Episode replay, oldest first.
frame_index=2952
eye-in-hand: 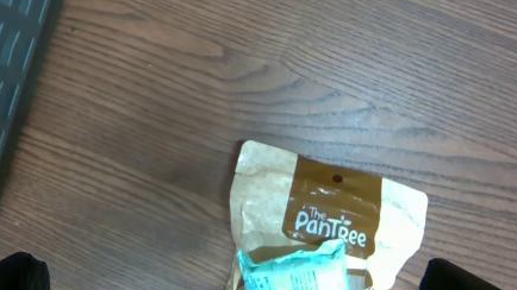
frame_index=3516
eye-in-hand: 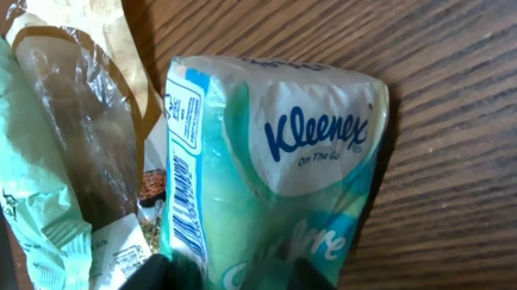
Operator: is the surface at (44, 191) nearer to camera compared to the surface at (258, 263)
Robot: No.
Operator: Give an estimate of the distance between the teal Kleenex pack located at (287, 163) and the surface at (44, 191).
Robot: 9 cm.
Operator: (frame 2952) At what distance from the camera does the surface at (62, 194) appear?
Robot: 32 cm.
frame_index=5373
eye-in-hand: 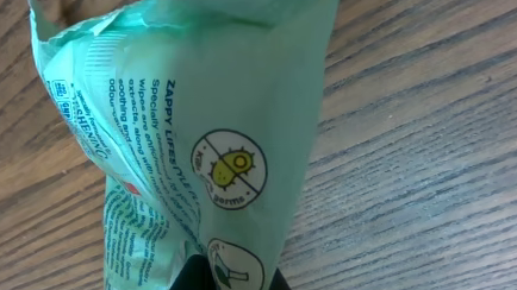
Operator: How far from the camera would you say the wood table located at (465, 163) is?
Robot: 12 cm.
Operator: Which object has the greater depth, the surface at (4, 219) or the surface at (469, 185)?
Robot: The surface at (4, 219).
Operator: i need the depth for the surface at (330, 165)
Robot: 12 cm.
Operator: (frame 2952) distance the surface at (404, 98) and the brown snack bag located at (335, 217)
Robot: 12 cm.
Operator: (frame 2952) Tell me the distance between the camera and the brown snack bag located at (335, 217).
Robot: 29 cm.
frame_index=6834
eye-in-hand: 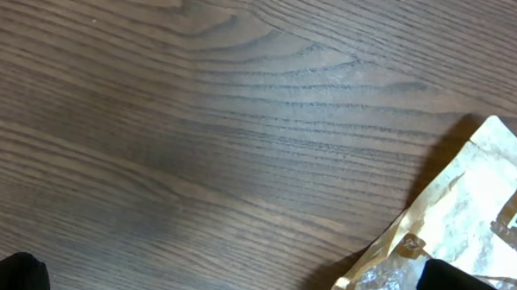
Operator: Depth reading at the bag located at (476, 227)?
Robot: 27 cm.
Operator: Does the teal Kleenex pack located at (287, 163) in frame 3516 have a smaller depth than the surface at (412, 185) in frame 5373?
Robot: Yes.
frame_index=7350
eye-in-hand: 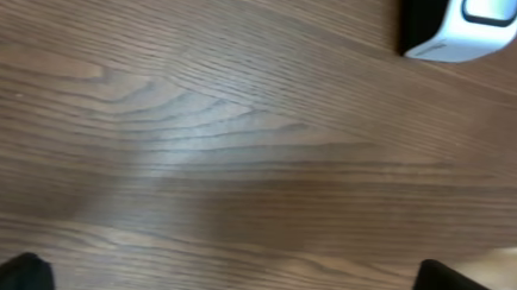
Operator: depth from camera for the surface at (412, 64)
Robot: 42 cm.
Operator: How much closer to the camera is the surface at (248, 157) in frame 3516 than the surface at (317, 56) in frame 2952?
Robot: 25 cm.
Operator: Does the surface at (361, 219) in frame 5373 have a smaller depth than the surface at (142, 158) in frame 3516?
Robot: Yes.
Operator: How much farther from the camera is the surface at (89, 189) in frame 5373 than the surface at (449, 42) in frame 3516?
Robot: 4 cm.
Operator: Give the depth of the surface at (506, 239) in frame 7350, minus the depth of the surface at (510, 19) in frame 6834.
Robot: 19 cm.
